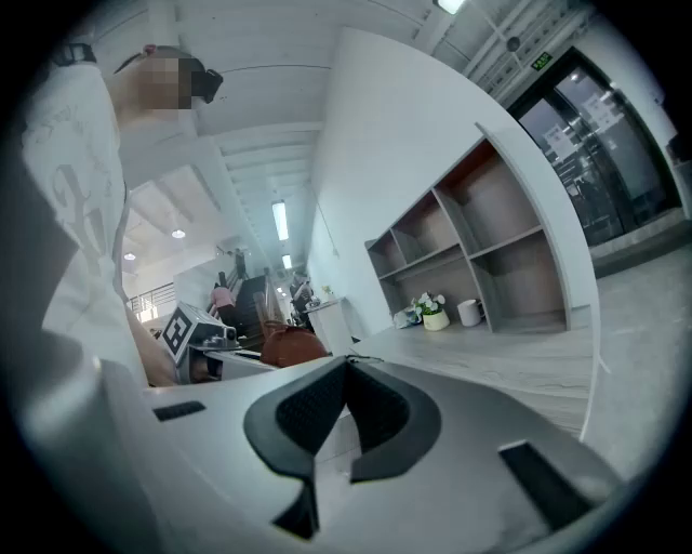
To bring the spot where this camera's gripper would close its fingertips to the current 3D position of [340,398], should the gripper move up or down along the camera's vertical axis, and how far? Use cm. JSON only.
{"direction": "down", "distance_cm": 3.1}

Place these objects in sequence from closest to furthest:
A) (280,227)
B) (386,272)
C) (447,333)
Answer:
(447,333) < (386,272) < (280,227)

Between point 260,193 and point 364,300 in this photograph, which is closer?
point 364,300

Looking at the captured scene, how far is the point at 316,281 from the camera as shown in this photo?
3.64m

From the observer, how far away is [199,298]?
294.1 centimetres

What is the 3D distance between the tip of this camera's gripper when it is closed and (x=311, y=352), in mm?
107

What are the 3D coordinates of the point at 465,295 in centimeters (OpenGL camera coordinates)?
(55.2, -10.5, -64.9)

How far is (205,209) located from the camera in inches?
78.73

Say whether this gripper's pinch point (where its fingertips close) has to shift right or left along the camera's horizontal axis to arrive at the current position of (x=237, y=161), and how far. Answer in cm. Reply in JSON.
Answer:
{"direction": "left", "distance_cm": 131.7}

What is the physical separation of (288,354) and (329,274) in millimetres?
2582

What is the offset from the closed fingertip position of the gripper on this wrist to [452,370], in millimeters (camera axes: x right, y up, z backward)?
(311, -224, -268)

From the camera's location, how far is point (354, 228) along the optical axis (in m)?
1.51

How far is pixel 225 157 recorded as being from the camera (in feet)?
4.66

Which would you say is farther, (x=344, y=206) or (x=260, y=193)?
(x=260, y=193)

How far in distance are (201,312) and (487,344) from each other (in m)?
0.72

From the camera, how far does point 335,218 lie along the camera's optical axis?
1826 mm

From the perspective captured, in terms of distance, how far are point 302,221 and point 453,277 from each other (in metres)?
3.12

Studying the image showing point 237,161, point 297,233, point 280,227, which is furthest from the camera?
point 297,233

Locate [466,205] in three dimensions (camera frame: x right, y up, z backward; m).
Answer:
(0.476, 0.268, -0.528)

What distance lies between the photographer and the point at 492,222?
0.46 meters

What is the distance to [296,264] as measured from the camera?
399.9 cm

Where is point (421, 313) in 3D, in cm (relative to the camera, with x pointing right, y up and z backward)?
(37.0, -19.6, -74.3)

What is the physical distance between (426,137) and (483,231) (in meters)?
0.48

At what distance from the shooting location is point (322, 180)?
6.067 ft

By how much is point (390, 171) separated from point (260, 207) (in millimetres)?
2416

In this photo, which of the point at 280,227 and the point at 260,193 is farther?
the point at 280,227

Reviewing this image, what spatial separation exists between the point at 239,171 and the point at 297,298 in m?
2.16
